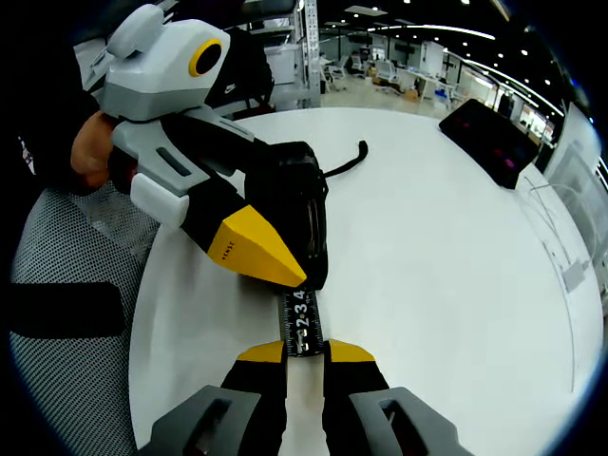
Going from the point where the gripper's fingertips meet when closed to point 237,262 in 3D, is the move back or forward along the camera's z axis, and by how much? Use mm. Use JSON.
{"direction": "back", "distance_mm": 23}

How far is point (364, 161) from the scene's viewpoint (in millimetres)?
247

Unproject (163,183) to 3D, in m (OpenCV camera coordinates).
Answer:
(-0.069, -0.028, 0.077)

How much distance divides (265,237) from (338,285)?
7.3 cm

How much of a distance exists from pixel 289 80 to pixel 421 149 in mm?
1062

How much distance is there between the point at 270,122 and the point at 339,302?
39.2 cm

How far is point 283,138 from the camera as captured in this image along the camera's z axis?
313 mm

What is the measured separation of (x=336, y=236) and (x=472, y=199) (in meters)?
0.196

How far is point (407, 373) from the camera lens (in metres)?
0.103

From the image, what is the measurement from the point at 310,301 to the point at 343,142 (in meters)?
0.255

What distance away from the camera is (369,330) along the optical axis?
0.414 ft

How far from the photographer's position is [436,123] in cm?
35.5

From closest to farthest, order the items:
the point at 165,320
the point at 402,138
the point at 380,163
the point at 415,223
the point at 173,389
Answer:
the point at 173,389, the point at 165,320, the point at 415,223, the point at 380,163, the point at 402,138

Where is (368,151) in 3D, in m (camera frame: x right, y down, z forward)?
(0.089, -0.128, 0.257)

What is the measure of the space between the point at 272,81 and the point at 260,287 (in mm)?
1141

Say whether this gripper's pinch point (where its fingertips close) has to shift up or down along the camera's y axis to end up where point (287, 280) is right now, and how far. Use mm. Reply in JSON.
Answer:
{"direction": "up", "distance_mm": 40}

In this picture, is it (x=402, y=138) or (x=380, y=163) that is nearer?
(x=380, y=163)

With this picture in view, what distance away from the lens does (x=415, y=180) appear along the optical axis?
8.45 inches

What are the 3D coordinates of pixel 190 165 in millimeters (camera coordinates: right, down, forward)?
(-64, -42, 93)

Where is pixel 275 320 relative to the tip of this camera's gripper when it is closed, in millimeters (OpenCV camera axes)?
(-25, -5, 9)

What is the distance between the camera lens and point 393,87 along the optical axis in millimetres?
2676

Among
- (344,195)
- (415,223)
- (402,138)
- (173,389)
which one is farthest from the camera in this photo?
(402,138)

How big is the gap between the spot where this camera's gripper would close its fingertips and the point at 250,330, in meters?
0.044

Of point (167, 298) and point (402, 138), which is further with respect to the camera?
point (402, 138)

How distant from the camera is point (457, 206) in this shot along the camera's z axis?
0.185 m

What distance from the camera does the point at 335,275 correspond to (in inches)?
6.04

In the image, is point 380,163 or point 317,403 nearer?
point 317,403
